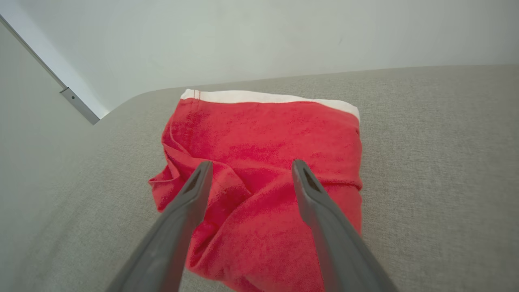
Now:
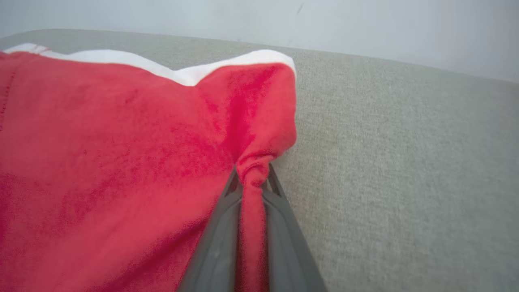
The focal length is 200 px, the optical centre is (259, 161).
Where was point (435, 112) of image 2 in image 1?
[466, 98]
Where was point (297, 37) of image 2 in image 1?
[341, 63]
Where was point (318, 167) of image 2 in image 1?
[376, 144]
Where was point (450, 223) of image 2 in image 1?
[480, 166]
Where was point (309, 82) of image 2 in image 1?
[360, 94]
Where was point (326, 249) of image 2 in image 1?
[389, 187]
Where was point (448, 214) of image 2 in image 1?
[478, 161]
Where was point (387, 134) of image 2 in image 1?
[426, 118]
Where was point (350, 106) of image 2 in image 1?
[395, 105]
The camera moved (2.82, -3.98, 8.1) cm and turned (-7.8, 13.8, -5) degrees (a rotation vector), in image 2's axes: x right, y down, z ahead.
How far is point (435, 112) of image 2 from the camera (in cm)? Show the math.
In image 1: (466, 98)
Lens distortion: too large to triangulate
Estimated depth ≈ 16.2 cm
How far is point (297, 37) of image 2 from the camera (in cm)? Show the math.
In image 1: (341, 63)
Lens distortion: small
With the camera's turn undone = (341, 63) rotated by (7.8, -13.8, 5) degrees = (302, 41)
Parallax in x = 302 - 297 = 5 px, too small to triangulate
Estimated depth ≈ 37.8 cm
